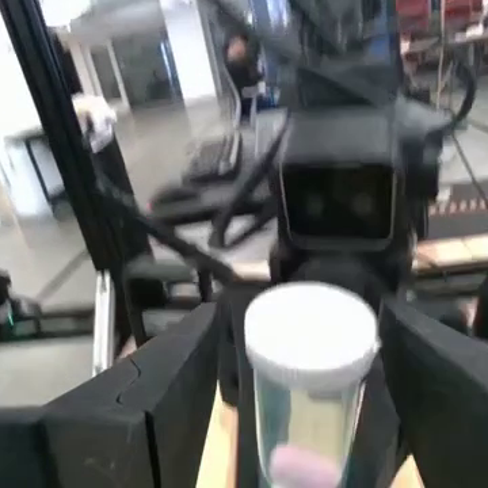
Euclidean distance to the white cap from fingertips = 2.4 cm
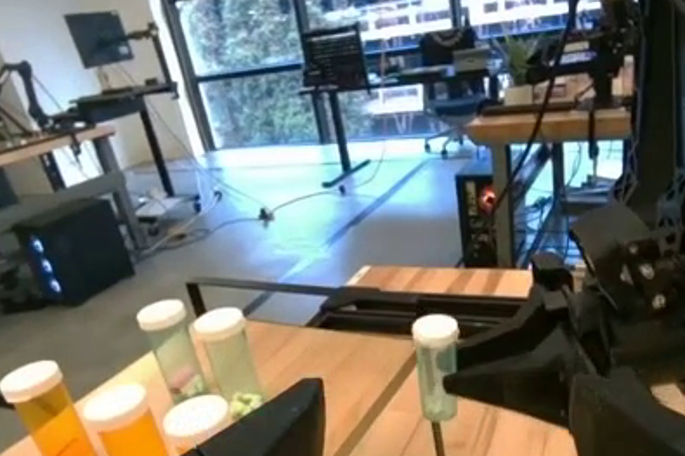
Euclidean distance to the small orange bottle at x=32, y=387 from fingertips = 25.7 cm
